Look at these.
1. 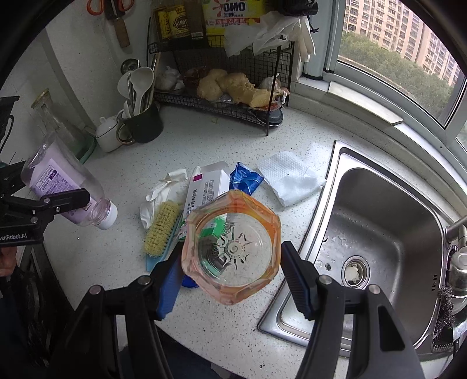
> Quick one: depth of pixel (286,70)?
about 32.9 centimetres
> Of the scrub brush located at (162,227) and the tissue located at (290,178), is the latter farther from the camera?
yes
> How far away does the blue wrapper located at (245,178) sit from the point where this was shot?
about 30.0 centimetres
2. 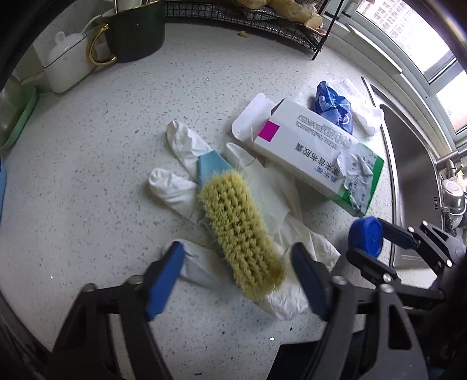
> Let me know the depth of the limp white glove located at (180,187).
about 13.1 centimetres
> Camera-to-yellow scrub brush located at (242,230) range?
about 10.9 centimetres
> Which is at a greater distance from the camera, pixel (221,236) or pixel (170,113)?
pixel (170,113)
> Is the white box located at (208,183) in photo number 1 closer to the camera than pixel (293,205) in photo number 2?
no
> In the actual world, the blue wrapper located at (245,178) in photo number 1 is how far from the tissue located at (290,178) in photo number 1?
about 7.9 centimetres
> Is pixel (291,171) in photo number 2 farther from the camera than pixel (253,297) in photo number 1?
no
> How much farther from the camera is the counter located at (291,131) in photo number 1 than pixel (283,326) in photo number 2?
25.3 centimetres
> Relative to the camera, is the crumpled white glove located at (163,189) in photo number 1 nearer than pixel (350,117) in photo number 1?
yes
